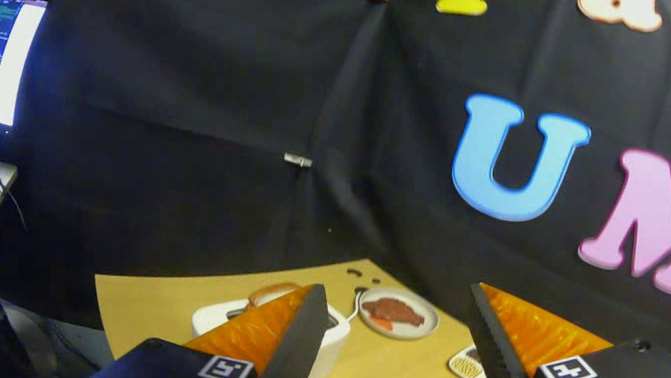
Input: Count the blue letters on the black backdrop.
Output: There is one blue letter.
Input: How far away from the viewer does the white toaster at (332, 347) sit?
Output: 41.0 centimeters.
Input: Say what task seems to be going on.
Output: The gripper seems to be handling bread at a white toaster.
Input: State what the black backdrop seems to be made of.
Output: It seems to be made of fabric.
